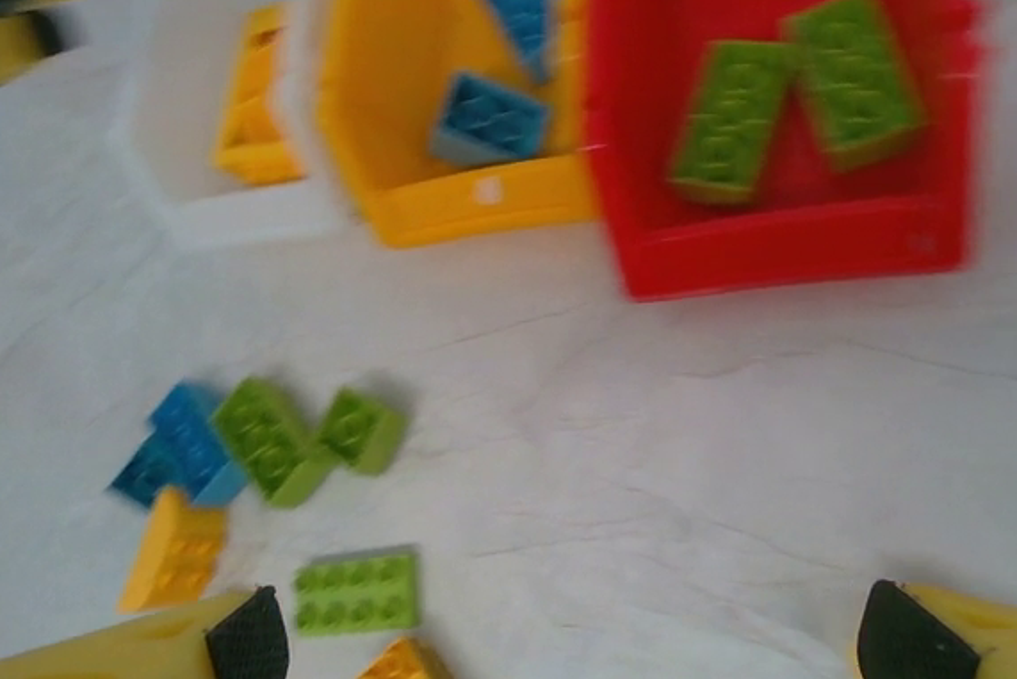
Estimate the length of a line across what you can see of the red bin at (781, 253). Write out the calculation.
True size ≈ 11.8 cm
Edge pixels: (586, 115), (976, 115)
Size in the image = 976 - 586 = 390 px
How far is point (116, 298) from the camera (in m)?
0.45
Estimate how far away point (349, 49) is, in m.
0.30
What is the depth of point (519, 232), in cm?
33.4
